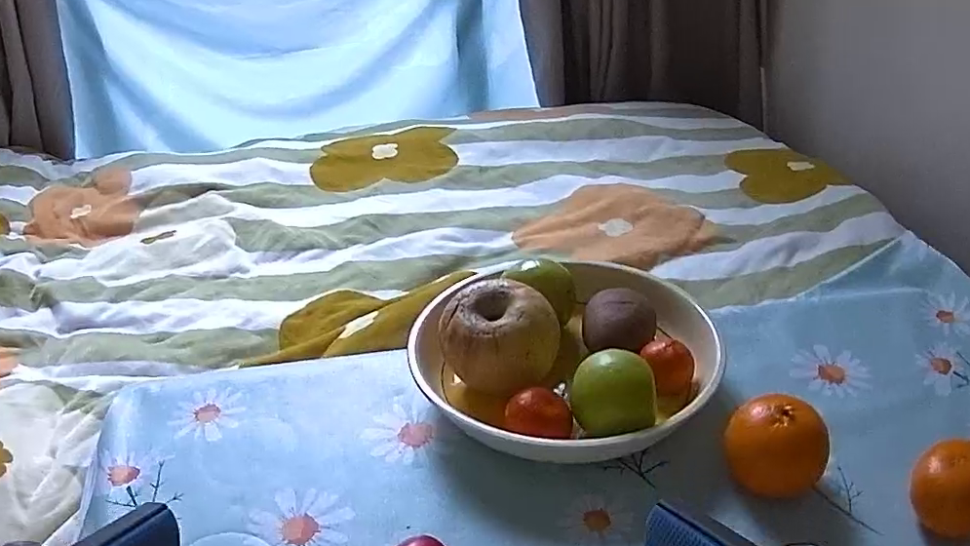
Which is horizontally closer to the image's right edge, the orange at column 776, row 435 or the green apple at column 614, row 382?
the orange
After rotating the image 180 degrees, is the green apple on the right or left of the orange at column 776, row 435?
right
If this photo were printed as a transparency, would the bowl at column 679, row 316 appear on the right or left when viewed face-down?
left
